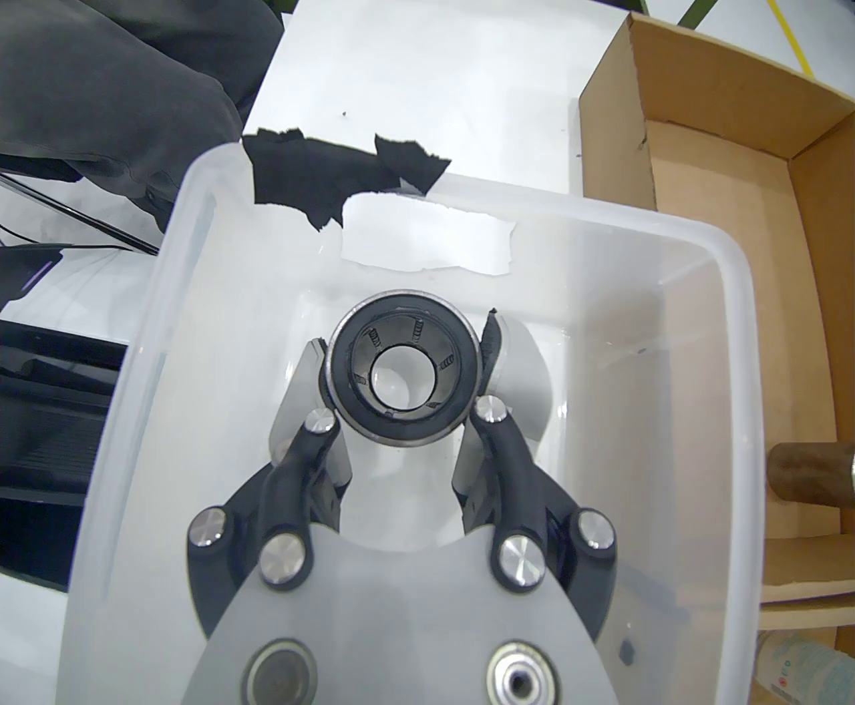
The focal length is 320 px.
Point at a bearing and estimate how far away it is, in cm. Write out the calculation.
Pixel: (355, 400)
Opposite edges: (401, 290), (401, 446)
Size in the image = 446 − 290 = 156 px
Actual size ≈ 5.3 cm
Distance from the camera = focal length × actual size / size in the image = 320 × 5.3 / 156 = 10.9 cm
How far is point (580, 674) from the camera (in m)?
0.04
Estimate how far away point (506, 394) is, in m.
0.10
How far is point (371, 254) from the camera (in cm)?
15.0
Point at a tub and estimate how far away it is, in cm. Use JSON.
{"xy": [736, 280], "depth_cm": 10.5}
